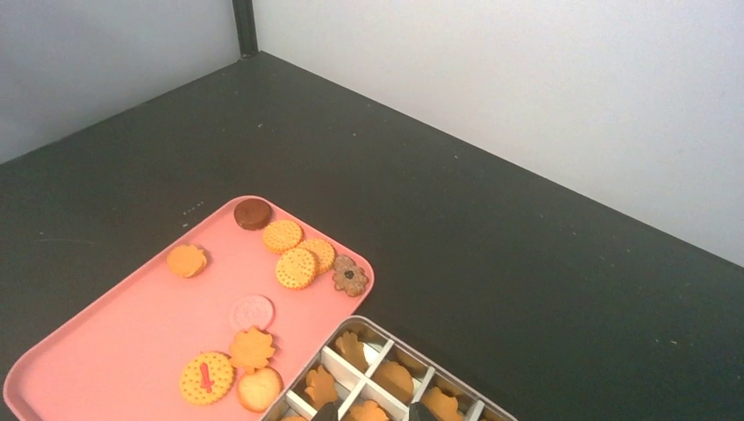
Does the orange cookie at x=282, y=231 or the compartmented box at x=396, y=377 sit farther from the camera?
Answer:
orange cookie
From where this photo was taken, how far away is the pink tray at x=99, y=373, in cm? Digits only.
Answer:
34.8
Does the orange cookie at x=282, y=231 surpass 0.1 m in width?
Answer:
no
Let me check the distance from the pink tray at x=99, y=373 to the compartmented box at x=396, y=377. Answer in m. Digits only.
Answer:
0.274
